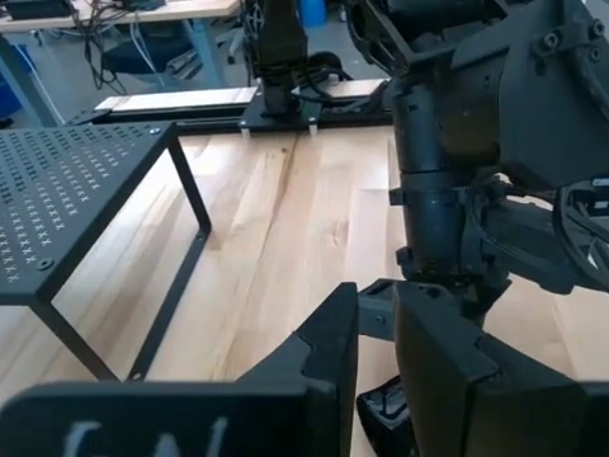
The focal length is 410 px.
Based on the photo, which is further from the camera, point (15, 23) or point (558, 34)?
point (15, 23)

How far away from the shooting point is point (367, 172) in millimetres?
549

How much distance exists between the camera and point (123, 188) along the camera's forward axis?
1.101 feet

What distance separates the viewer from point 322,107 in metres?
0.667

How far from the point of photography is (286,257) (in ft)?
1.461

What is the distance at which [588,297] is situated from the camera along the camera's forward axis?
34.8 cm

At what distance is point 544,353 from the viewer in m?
0.316

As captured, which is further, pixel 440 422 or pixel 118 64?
pixel 118 64

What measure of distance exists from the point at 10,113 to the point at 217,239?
335.6cm

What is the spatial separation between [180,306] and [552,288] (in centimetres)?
32.8

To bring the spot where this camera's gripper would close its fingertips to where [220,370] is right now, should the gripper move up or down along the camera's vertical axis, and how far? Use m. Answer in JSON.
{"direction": "down", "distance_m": 0.100}

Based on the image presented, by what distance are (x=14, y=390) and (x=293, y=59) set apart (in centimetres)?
49.8

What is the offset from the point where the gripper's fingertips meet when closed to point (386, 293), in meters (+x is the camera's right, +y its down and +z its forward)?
(0.028, 0.017, 0.125)

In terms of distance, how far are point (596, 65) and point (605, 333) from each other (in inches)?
10.17

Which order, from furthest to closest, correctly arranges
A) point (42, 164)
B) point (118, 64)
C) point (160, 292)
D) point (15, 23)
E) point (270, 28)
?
point (118, 64) → point (15, 23) → point (270, 28) → point (160, 292) → point (42, 164)

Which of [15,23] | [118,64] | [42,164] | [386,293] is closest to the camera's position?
[386,293]

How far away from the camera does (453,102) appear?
19.9 centimetres

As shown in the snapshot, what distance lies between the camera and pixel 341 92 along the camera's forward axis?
732mm

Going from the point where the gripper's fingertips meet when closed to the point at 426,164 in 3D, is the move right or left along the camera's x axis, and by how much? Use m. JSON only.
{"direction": "right", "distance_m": 0.050}

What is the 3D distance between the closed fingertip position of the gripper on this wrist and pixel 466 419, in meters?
0.050

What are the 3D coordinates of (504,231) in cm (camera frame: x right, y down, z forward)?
(11.7, 0.2, 23.1)

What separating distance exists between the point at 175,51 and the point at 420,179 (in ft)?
8.614

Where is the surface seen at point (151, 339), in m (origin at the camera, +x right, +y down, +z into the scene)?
(-0.139, 0.102, 0.387)

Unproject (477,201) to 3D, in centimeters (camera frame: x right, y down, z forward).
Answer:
(10.1, -1.6, 23.2)

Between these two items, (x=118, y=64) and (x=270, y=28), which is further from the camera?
(x=118, y=64)

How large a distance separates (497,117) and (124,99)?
82.6 centimetres

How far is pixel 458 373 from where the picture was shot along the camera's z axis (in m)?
0.060
